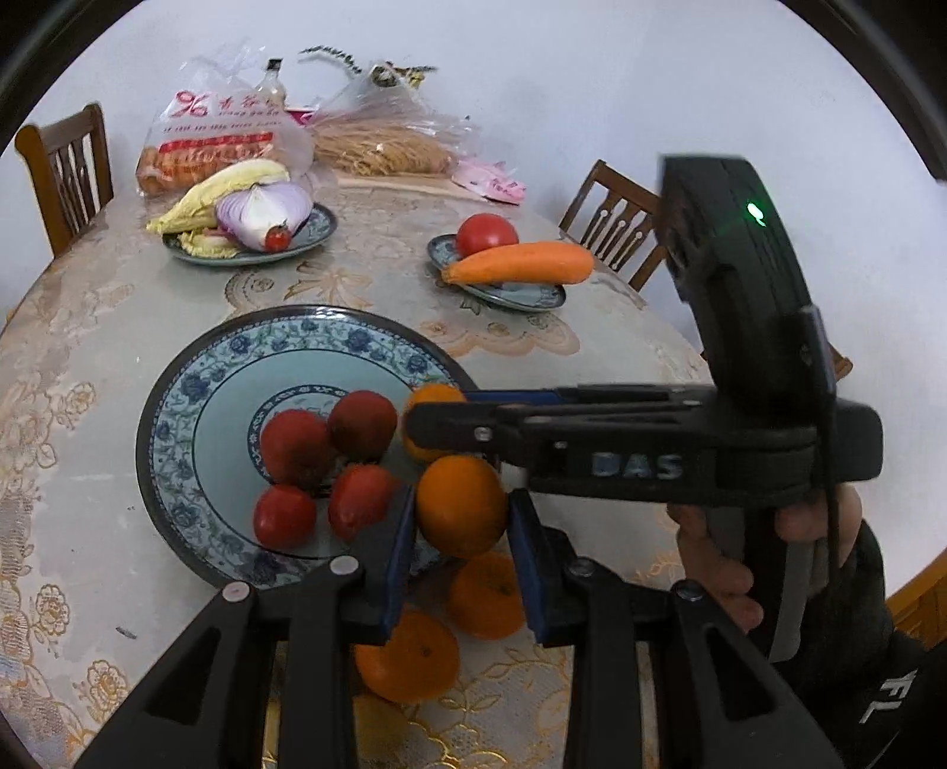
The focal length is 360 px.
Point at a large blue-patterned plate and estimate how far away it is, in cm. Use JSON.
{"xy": [177, 378], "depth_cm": 14.3}
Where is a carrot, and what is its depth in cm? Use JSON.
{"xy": [521, 262], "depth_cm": 29.6}
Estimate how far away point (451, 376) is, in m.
0.21
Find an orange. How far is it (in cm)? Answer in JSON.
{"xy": [460, 506], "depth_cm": 10.6}
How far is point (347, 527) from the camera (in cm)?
12.0
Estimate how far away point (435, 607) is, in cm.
13.2
